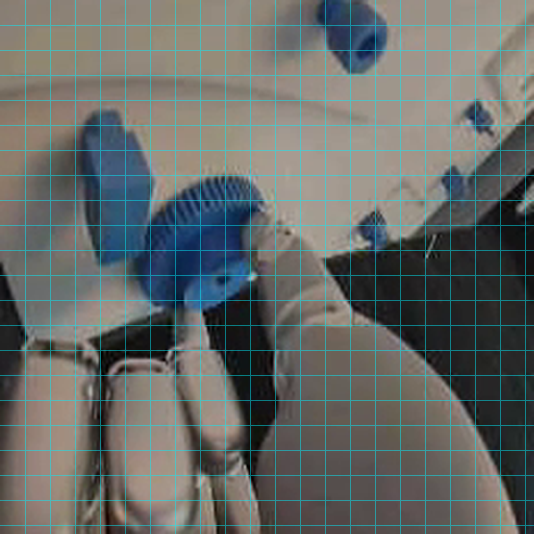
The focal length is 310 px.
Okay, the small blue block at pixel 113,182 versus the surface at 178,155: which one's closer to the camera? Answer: The nearer one is the small blue block at pixel 113,182.
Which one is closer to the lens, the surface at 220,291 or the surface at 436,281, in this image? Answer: That's the surface at 220,291.
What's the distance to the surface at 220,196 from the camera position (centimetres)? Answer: About 11.7 cm from the camera.
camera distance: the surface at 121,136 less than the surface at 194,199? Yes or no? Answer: Yes.
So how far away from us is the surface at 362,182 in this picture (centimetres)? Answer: It's roughly 19.3 cm from the lens.
